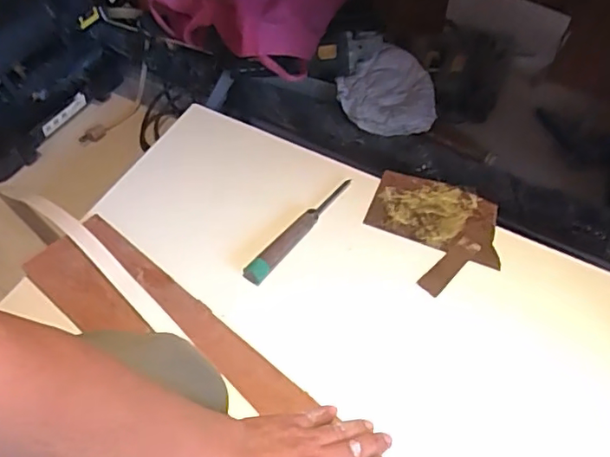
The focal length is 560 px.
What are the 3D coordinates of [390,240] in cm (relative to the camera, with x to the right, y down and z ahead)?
(12.5, 1.7, 82.4)

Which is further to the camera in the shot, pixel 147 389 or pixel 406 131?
pixel 406 131

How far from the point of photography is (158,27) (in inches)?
37.73

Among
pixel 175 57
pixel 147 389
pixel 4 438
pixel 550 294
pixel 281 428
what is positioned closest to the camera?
pixel 4 438

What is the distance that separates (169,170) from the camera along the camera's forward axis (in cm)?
79.0

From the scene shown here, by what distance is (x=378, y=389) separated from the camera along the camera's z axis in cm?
87.1

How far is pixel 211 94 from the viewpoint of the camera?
0.976m

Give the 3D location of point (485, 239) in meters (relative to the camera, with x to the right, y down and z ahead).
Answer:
(0.233, 0.014, 0.723)

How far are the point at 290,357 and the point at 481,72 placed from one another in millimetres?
584

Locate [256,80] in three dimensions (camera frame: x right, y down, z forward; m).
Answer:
(-0.082, -0.251, 0.954)

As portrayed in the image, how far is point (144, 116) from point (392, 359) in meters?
0.611

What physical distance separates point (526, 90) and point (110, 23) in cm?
77.3

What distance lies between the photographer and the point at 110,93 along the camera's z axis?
1052mm

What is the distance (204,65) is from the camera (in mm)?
1006

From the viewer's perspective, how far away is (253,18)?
0.766 meters

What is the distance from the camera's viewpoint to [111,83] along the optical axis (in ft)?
3.606

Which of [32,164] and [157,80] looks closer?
[32,164]

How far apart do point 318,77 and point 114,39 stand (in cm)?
42.2

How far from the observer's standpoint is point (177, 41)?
38.60 inches

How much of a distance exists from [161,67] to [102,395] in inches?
32.82

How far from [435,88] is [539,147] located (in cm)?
20.8

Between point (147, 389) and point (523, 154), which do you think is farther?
point (523, 154)

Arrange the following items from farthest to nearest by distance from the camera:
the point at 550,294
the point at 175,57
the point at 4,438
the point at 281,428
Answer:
the point at 175,57, the point at 550,294, the point at 281,428, the point at 4,438
